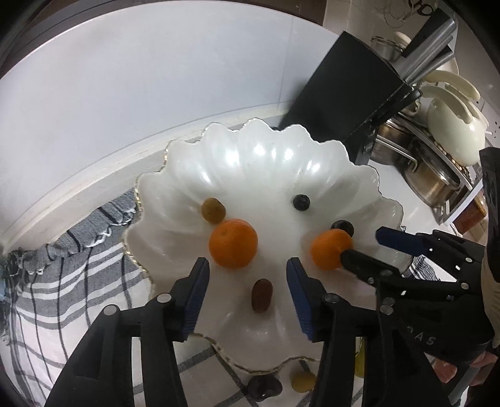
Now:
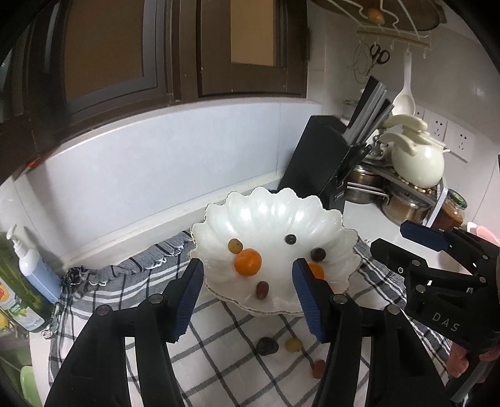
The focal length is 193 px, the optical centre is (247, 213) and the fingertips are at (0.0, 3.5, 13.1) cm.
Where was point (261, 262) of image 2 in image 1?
[257, 243]
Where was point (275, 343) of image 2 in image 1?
[277, 383]
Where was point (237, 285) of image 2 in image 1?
[217, 282]
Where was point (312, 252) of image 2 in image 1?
[334, 227]
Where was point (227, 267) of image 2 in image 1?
[197, 249]
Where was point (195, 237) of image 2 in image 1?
[141, 198]
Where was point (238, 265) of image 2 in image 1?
[218, 247]
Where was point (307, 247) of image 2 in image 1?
[326, 216]
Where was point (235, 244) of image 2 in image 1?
[213, 207]
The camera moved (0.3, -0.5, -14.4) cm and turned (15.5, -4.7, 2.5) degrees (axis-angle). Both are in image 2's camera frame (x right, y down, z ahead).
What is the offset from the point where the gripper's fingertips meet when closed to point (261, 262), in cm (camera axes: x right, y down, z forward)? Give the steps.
Same point in image 1: (257, 243)
Lens distortion: small
With the camera's turn undone = (257, 243) rotated by (-15.5, 4.7, -2.5) degrees = (277, 300)
Shift in y = 300 − 262 = 38 px
Pixels from centre = 300 − 213 = 87 px
Depth = (focal length × move down − pixels from centre × move ahead) / shift = (193 × (-0.5) − 87 × (-14.4)) / 38 = (-96.5 − (-1252.8)) / 38 = 1156.3 / 38 = 30.4 cm
Right of the camera ≈ 2.2 cm
Down from the camera ≈ 7.9 cm
From the fingertips = (right, down, depth) − fingertips = (2.2, 7.9, 30.4) − (0.0, 3.5, 13.1) = (2.2, 4.4, 17.3) cm
Between the fingers? no
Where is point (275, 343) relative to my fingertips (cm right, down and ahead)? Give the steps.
Same point in image 1: (277, 383)
Lens distortion: too large to triangulate
Depth ≈ 20.8 cm
Right of the camera ≈ 3.6 cm
Down from the camera ≈ 17.1 cm
From the fingertips = (right, down, depth) − fingertips = (3.6, 17.1, 20.8) − (0.0, 3.5, 13.1) = (3.6, 13.6, 7.7) cm
Between the fingers? no
